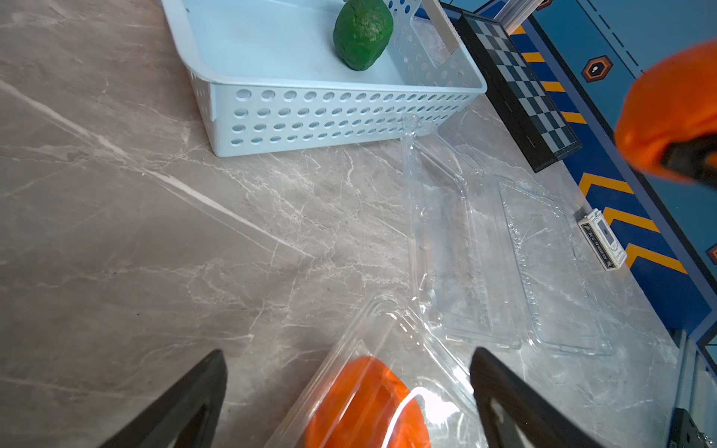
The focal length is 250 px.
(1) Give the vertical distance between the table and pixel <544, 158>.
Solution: 23 mm
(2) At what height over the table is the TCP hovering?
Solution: 97 mm
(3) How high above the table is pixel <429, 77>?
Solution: 30 mm
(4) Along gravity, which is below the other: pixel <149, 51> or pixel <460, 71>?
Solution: Pixel <149, 51>
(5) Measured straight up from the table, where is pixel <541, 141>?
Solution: 31 mm
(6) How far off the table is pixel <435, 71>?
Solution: 39 mm
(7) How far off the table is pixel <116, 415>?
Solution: 0 mm
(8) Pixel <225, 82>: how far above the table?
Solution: 77 mm
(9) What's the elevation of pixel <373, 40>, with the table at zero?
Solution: 38 mm
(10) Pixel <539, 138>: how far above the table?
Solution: 30 mm
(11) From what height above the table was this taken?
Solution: 193 mm
